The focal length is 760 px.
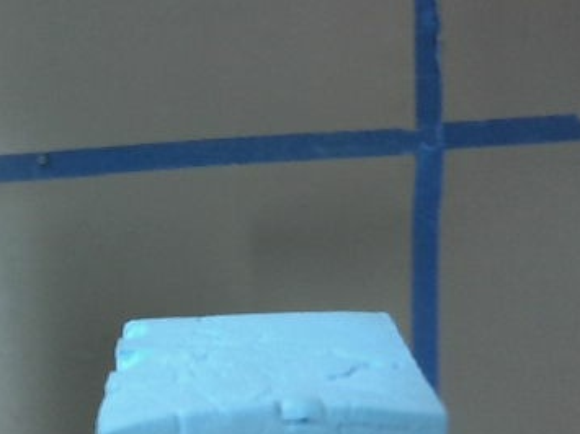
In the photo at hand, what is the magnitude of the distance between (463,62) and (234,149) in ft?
0.285

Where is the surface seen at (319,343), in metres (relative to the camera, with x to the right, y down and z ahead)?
(0.006, 0.026, 0.153)

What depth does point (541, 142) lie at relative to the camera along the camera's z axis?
28.6cm

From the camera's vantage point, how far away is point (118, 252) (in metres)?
0.272

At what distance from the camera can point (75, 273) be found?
27.1 centimetres

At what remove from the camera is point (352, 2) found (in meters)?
0.274

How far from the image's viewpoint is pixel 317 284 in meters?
0.281

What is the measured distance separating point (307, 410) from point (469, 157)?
17.6 centimetres

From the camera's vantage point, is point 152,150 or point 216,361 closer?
point 216,361

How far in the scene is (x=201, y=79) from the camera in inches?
10.65

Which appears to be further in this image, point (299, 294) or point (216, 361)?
point (299, 294)

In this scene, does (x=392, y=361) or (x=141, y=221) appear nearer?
(x=392, y=361)

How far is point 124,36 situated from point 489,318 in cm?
16.8

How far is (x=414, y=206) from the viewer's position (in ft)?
0.928

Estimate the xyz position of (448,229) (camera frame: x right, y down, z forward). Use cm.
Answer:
(5.8, 0.5, 28.5)

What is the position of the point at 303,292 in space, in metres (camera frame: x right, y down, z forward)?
(0.005, 0.028, 0.281)

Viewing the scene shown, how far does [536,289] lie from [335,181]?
0.085m

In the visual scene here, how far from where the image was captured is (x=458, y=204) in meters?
0.285

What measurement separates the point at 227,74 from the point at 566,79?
12.1cm

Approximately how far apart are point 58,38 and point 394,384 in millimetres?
186

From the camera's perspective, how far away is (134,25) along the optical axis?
0.266 m
